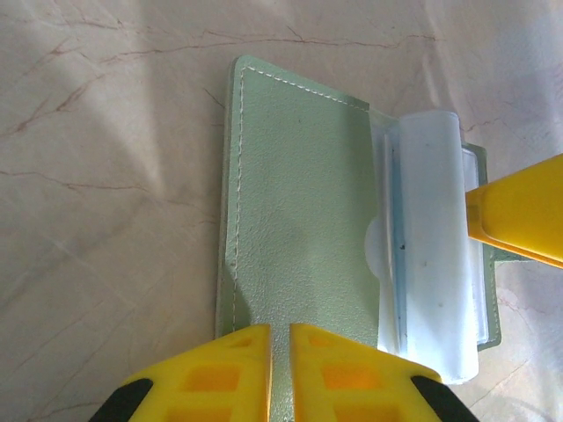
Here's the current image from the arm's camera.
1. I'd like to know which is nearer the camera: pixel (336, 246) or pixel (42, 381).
pixel (42, 381)
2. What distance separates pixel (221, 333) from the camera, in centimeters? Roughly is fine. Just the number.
9
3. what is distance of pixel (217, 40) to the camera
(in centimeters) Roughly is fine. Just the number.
10
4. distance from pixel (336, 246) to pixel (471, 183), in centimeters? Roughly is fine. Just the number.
10
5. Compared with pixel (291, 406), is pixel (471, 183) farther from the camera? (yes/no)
Yes.
